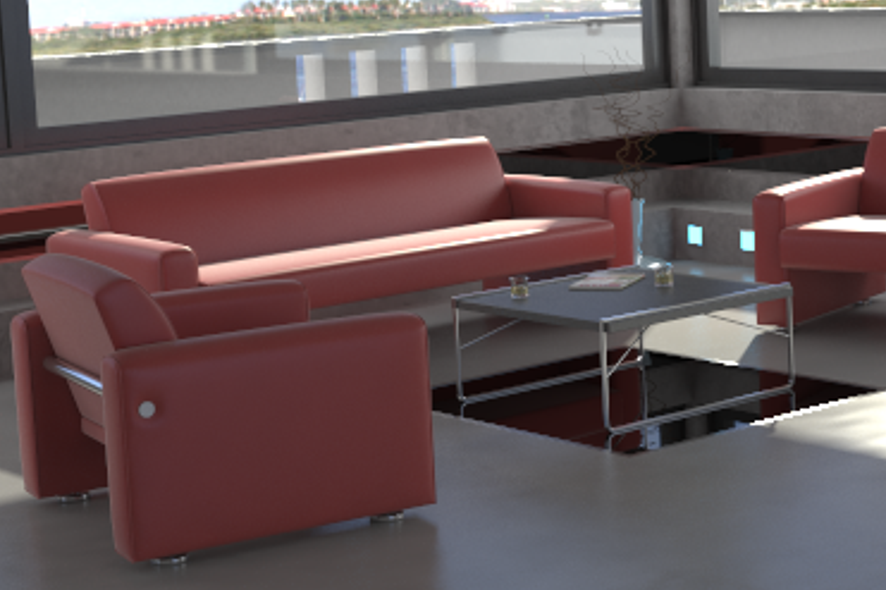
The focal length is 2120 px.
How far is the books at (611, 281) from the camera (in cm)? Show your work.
Edge pixels: (569, 285), (644, 278)
Actual size ≈ 31.8 cm
Size in the image = √((644 − 569)² + (285 − 278)²) = 75 px
Depth = focal length × actual size ÷ size in the image = 2120 × 31.8 ÷ 75 = 898.9 cm
